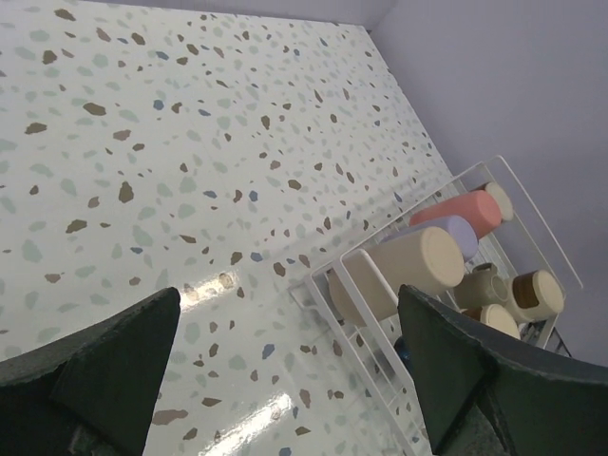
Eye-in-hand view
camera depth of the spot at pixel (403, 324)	14 cm.
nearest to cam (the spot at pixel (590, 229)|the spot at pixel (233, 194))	The spot at pixel (233, 194).
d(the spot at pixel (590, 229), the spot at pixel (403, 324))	70 cm.
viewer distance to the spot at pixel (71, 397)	8 cm.
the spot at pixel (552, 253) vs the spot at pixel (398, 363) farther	The spot at pixel (552, 253).
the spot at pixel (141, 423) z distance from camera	11 cm.
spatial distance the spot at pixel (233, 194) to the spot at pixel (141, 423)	36 cm.
